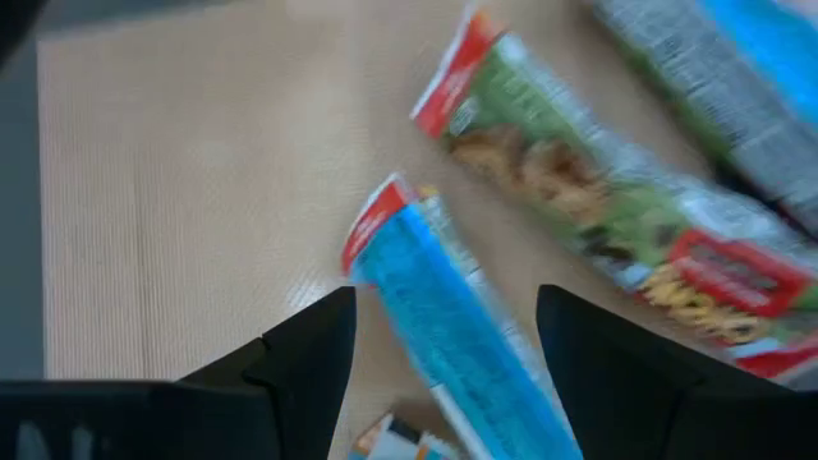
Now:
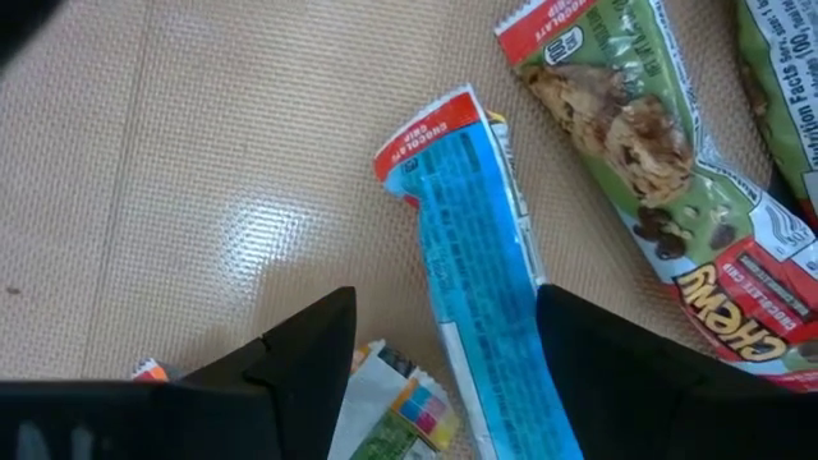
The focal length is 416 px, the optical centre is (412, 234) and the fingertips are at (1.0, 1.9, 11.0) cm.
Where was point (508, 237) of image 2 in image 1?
[461, 296]
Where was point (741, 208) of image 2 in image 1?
[672, 205]
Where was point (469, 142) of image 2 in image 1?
[404, 223]
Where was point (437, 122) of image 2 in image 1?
[378, 211]
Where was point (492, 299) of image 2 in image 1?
[468, 354]
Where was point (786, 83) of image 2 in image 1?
[675, 79]
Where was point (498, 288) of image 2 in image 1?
[469, 344]
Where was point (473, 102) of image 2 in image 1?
[402, 187]
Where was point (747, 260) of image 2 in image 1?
[698, 249]
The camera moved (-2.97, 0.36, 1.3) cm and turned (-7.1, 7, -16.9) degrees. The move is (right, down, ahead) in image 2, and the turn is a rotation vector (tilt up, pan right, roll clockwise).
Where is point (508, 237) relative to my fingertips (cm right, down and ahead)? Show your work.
Match in image 1: (461, 296)
Lens distortion: small
Without the rotation = (461, 296) rotated by (7.1, -7, 16.9) degrees = (398, 248)
Parallax in x = 398 - 508 = -110 px
Pixels from centre = 398 - 412 = -14 px
Depth = (focal length * move right - pixels from centre * move ahead) / parallax = (416 * (-2.97) - (-14) * 1.3) / (-110) = (-1235.52 - (-18.2)) / (-110) = -1217.32 / (-110) = 11.1 cm
Right of the camera = (x - centre x) * depth / focal length = (508 - 412) * 11.1 / 416 = 2.6 cm
Down from the camera = (y - centre y) * depth / focal length = (237 - 234) * 11.1 / 416 = 0.1 cm
From the fingertips = (right, down, depth) - fingertips = (2.6, 0.1, 11.1) - (1.0, 1.9, 11.0) = (1.6, -1.8, 0.1) cm
Between the fingers? maybe
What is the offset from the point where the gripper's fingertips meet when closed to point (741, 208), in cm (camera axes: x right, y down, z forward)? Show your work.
Match in image 1: (672, 205)
Lens distortion: small
Without the rotation = (672, 205) rotated by (7.1, -7, 16.9) degrees = (612, 222)
Parallax in x = 612 - 741 = -129 px
Pixels from centre = 612 - 412 = 200 px
Depth = (focal length * move right - pixels from centre * move ahead) / parallax = (416 * (-2.97) - 200 * 1.3) / (-129) = (-1235.52 - 260) / (-129) = -1495.52 / (-129) = 11.6 cm
Right of the camera = (x - centre x) * depth / focal length = (741 - 412) * 11.6 / 416 = 9.2 cm
Down from the camera = (y - centre y) * depth / focal length = (208 - 234) * 11.6 / 416 = -0.7 cm
From the fingertips = (right, down, depth) - fingertips = (9.2, -0.7, 11.6) - (1.0, 1.9, 11.0) = (8.2, -2.6, 0.6) cm
Between the fingers? no
